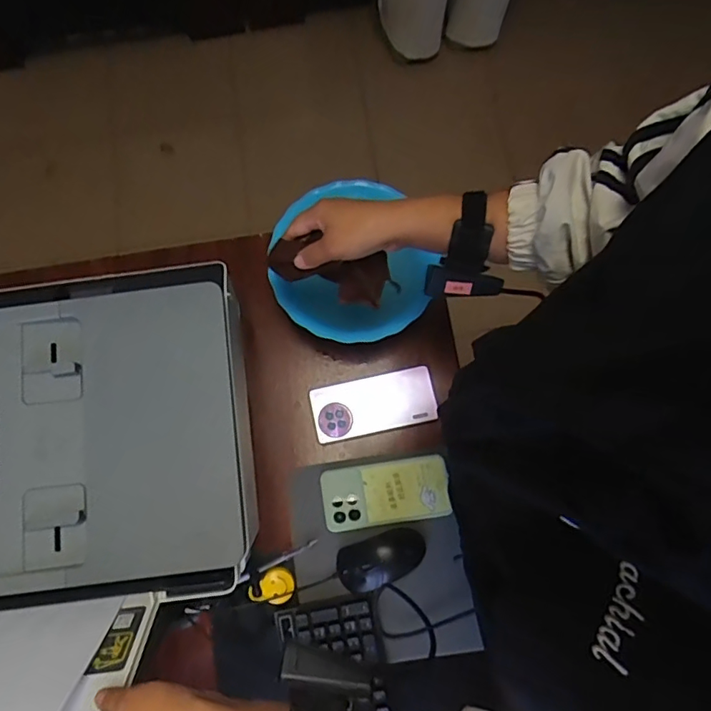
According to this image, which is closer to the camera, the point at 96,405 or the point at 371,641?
the point at 96,405

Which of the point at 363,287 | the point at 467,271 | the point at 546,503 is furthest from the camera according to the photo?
the point at 363,287

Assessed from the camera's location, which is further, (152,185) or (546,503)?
(152,185)

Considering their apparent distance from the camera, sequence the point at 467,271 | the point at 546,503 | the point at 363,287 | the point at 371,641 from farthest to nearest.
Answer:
the point at 371,641 > the point at 363,287 > the point at 467,271 > the point at 546,503

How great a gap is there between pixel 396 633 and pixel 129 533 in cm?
34.6

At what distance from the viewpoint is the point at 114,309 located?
545 mm

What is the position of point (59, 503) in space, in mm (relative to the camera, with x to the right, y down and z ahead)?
(-294, 147, 516)

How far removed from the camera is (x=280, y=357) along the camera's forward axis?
2.439 ft

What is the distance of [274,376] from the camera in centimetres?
73.7

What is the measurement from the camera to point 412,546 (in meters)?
0.671

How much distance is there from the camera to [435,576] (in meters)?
0.664

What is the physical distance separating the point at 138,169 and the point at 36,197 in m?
0.359

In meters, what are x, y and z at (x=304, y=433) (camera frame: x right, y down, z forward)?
(-0.070, 0.105, 0.719)

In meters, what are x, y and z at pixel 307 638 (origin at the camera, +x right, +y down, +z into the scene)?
(-0.059, 0.343, 0.638)

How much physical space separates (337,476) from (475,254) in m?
0.350

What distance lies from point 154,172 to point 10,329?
56.68 inches

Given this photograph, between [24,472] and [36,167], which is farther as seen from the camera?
[36,167]

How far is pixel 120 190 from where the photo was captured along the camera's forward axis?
179.0 centimetres

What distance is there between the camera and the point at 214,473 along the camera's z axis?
0.538 metres

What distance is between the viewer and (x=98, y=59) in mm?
1622

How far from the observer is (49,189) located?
176.1 cm

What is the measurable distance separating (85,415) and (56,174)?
5.086 feet

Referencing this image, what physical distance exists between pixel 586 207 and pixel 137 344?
0.436 meters
